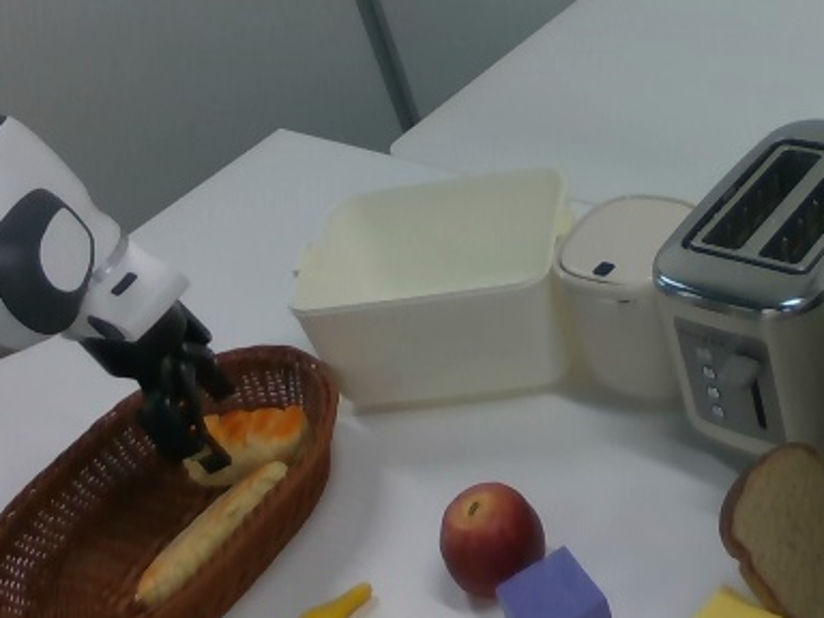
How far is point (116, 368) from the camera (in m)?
1.046
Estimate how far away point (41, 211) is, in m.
0.921
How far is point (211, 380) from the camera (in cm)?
117.1
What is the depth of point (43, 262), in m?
0.896
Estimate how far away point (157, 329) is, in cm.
104.7
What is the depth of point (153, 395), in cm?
105.0
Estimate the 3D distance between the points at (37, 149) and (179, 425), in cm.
24.8
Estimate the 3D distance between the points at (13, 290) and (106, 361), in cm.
17.9
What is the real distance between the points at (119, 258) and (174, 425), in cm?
14.4
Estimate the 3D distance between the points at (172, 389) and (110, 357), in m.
0.058
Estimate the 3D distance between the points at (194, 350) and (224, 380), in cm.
6.2
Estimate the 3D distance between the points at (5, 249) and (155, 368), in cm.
20.4
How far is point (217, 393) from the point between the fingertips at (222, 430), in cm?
4.4
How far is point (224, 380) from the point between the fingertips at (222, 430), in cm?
4.8
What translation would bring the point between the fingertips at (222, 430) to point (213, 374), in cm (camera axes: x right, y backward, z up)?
-1.3, -1.9, 4.7
